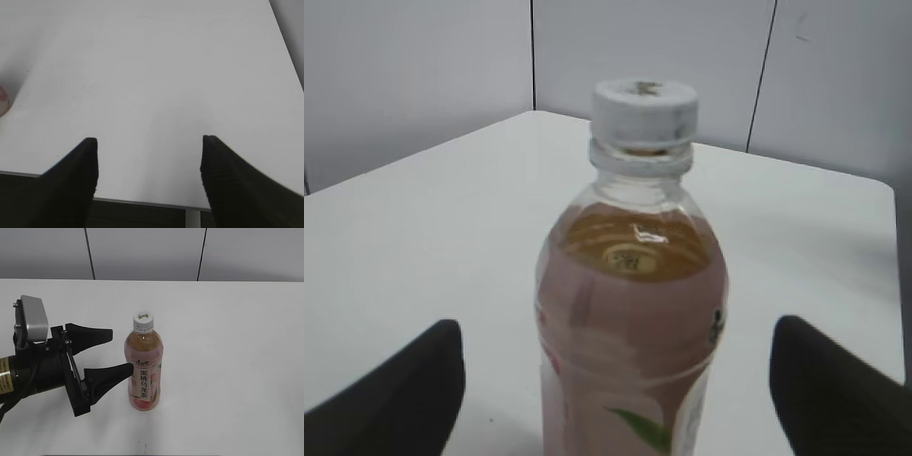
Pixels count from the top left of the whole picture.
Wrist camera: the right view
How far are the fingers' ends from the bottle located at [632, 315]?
10 millimetres.
